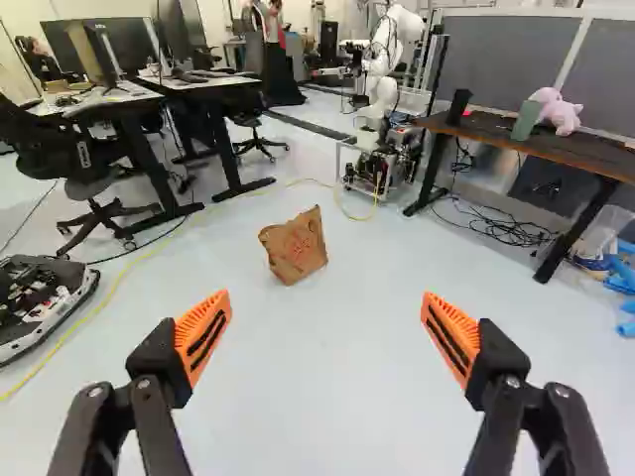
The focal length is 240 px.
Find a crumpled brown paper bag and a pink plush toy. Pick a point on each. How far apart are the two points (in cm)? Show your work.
Crumpled brown paper bag: pixel (297, 249), depth ≈ 125.6 cm
Pink plush toy: pixel (560, 111), depth ≈ 119.7 cm
Difference in the image plane ≈ 154.5 cm
Depth difference = 125.6 - 119.7 = 5.9 cm
Distance = sqrt(difference in the image plane^2 + depth difference^2) = sqrt(154.5^2 + 5.9^2) = 154.6 cm
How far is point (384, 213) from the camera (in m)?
1.79
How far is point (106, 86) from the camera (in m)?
1.35
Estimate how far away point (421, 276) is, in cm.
132.7
